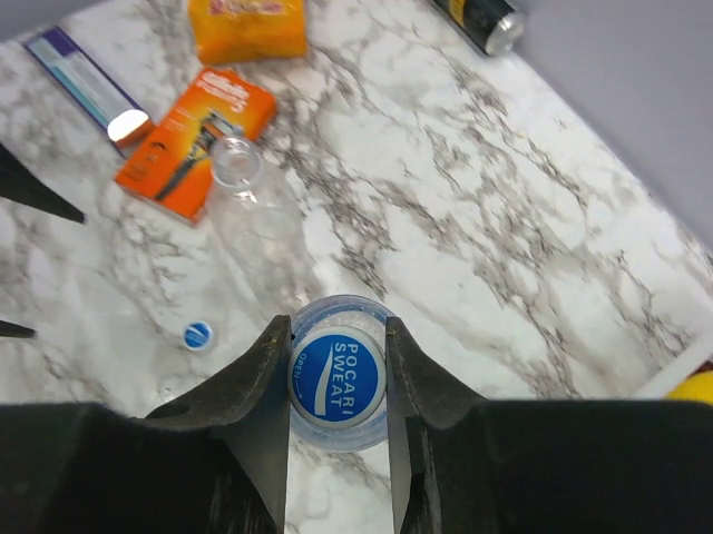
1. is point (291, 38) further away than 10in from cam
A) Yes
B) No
A) Yes
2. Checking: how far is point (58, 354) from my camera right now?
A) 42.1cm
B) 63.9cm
A) 42.1cm
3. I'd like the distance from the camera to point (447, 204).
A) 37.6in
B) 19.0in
B) 19.0in
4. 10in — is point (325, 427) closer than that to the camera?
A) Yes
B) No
A) Yes
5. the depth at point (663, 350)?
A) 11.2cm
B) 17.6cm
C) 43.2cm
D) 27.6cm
C) 43.2cm
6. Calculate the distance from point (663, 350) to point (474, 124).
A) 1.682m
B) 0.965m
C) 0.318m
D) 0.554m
C) 0.318m
